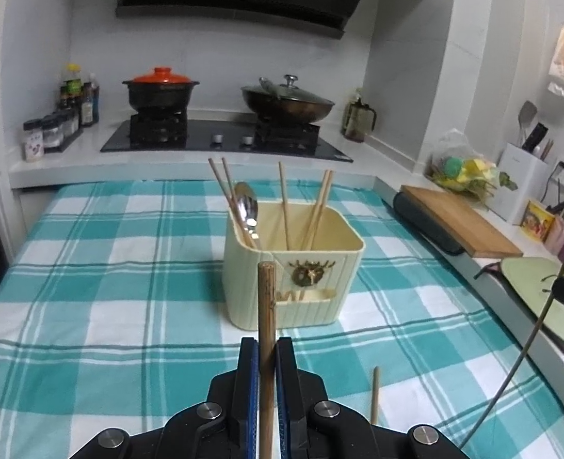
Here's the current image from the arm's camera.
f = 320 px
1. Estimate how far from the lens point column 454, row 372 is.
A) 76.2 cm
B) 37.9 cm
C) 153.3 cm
B
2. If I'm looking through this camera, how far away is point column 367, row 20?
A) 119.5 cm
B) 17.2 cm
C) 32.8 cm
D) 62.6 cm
A
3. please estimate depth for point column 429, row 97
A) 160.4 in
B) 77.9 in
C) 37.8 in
C
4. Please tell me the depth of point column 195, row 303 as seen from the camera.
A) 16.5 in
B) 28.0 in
A
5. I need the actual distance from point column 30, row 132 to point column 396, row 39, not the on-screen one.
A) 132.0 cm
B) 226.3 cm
A
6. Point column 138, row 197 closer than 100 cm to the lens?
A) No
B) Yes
B
